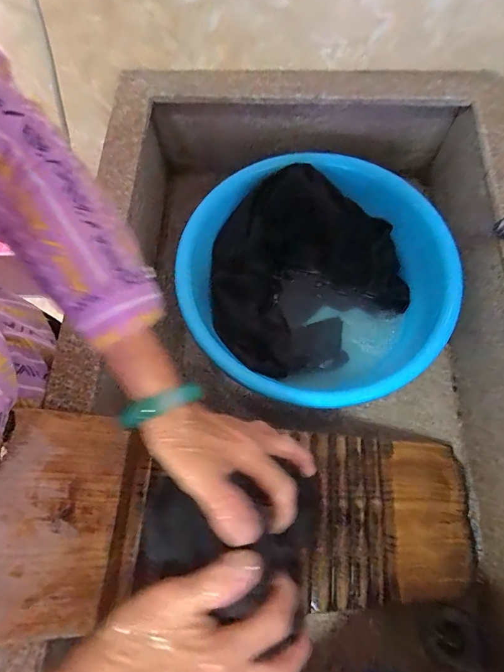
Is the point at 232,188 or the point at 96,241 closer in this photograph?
the point at 96,241

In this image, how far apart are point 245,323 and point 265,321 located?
0.104 feet

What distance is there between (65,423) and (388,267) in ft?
1.483

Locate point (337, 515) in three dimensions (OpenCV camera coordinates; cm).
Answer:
(9.4, 19.5, 41.4)

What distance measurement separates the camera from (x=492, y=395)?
0.438 m

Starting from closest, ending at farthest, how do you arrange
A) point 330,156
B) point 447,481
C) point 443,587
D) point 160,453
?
point 160,453 < point 443,587 < point 447,481 < point 330,156

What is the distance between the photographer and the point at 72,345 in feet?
1.310

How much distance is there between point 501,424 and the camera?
1.344ft

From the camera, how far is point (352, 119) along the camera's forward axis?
0.545m

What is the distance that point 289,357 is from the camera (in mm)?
531

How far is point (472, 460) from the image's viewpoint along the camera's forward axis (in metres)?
0.474

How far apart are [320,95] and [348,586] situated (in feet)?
1.918

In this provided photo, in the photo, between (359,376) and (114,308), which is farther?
(359,376)

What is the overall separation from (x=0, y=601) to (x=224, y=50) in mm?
643

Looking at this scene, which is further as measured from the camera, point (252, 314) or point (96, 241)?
point (252, 314)

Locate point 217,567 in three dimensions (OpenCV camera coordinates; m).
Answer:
(-0.020, 0.140, 0.232)

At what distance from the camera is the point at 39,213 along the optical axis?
0.249 metres

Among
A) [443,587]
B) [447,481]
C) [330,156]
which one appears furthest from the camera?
[330,156]

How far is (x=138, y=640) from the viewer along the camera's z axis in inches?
8.83

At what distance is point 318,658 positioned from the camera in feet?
1.415

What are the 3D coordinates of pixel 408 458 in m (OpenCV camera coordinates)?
(0.193, 0.150, 0.464)

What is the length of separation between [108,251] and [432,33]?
1.635 feet

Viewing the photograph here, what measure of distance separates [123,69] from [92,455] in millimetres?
495
